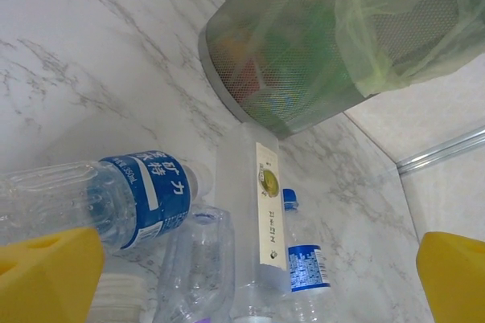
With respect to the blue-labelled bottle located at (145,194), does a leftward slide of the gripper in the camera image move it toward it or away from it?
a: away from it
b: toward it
b
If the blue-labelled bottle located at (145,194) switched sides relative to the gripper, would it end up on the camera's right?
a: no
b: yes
b
